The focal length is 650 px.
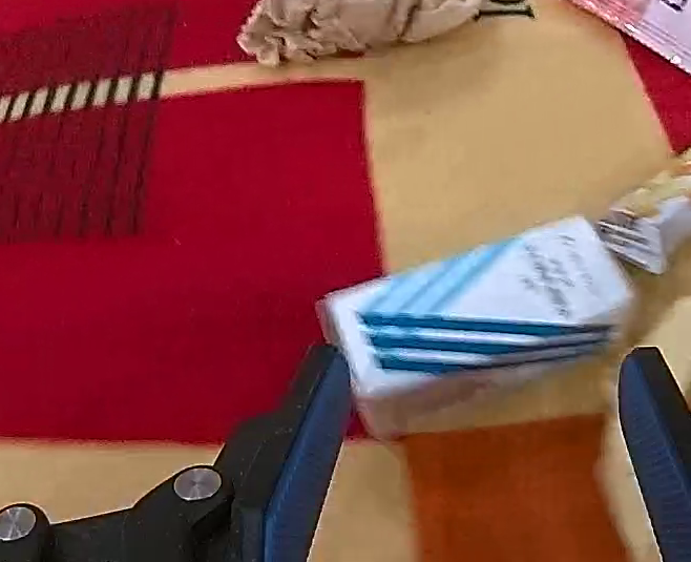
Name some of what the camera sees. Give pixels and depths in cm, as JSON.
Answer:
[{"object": "patterned blanket", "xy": [72, 258], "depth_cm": 19.4}, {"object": "blue-striped white carton", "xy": [482, 321], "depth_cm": 14.6}]

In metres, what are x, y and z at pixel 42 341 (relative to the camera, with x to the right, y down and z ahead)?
(-0.094, 0.020, 0.183)

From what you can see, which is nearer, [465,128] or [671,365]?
[671,365]

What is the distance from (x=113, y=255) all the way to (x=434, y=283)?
103mm

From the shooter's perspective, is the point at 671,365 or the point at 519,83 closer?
the point at 671,365

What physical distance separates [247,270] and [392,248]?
0.140 ft

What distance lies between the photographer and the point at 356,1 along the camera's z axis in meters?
0.196

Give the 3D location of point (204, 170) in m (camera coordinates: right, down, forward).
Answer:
(-0.046, -0.034, 0.204)

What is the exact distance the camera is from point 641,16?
0.670 ft

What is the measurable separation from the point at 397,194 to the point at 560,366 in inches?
2.83

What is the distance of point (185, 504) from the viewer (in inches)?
3.22

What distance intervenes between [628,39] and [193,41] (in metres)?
0.168

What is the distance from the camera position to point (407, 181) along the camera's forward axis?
0.647ft

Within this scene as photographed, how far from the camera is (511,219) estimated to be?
0.619ft

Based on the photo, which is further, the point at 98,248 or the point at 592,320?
the point at 98,248

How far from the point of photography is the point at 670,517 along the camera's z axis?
8.0cm

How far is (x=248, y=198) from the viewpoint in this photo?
0.653 ft

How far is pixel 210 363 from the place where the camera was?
17.6 centimetres
